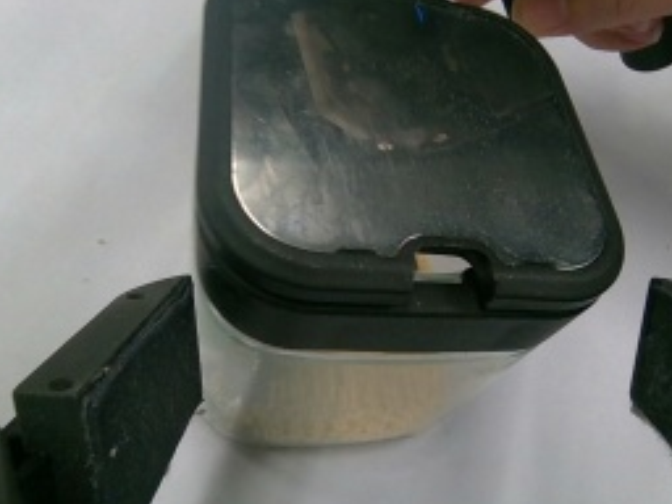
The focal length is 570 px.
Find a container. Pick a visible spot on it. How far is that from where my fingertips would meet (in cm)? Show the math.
Where the fingertips would meet: at (411, 334), depth ≈ 11.2 cm
Container: at (410, 240), depth ≈ 9.2 cm
Ahead = object depth − fingertip depth = 9.2 − 11.2 = -2.0 cm
Right of the fingertips ≈ -0.2 cm
Down from the fingertips ≈ -1.6 cm
Straight-line distance = √(ahead² + right² + down²) = √((-2.0)² + (-0.2)² + (-1.6)²) = 2.6 cm
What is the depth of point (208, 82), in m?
0.10
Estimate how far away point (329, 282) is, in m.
0.09
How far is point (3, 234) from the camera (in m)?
0.16
